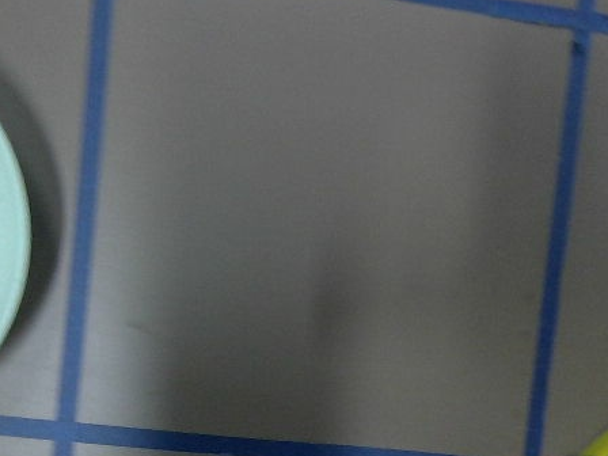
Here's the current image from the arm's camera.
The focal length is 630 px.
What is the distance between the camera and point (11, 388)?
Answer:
Depth: 314 mm.
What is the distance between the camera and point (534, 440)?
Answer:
Depth: 331 mm.
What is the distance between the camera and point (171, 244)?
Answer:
Depth: 319 mm.
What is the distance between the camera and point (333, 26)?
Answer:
Depth: 324 mm.
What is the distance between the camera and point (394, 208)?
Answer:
Depth: 327 mm.
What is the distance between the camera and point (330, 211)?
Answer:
Depth: 324 mm.
